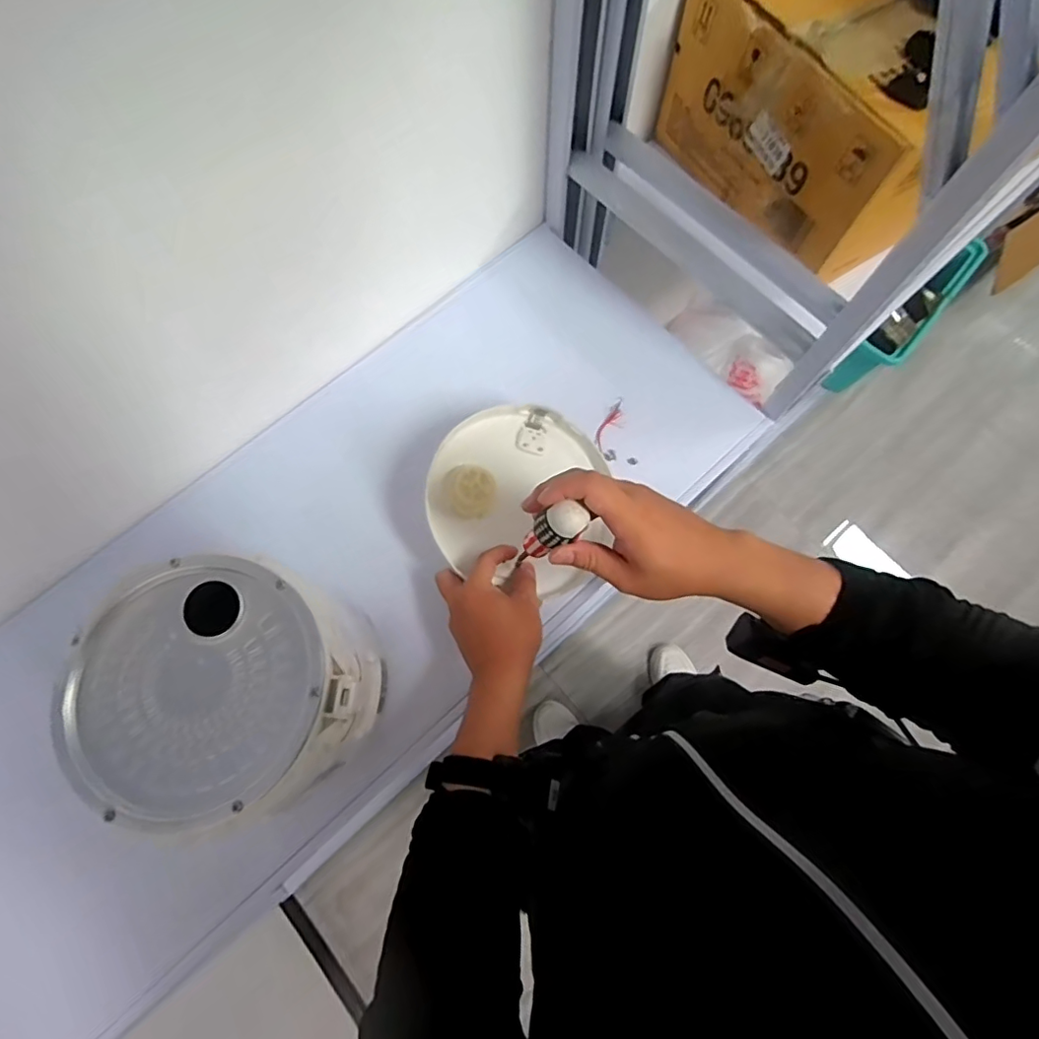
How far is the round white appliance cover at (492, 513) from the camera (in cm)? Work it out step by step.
Opposite edges: (541, 407), (542, 599)
Real size: about 21.0 cm
Size in the image = sqrt((542 - 541)^2 + (599 - 407)^2) = 192 px
Focal length: about 550 px
Depth = focal length * real size / size in the image = 550 * 21.0 / 192 = 60.2 cm
